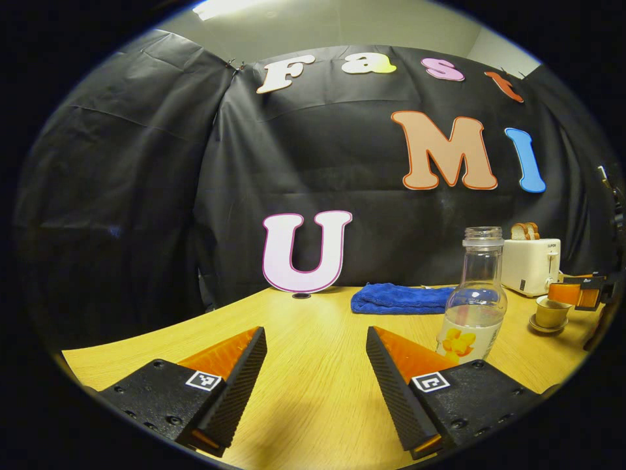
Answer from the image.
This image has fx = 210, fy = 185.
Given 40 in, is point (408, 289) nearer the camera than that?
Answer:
Yes
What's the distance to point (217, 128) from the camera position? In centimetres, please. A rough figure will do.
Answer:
Close to 83 cm.
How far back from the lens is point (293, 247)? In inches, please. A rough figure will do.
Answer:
Roughly 31 in from the viewpoint.
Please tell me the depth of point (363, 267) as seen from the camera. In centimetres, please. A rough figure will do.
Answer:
That's 72 cm.
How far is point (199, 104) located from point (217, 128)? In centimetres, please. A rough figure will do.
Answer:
Looks like 21 cm.
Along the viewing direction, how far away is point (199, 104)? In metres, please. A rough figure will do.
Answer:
Looks like 0.74 m.
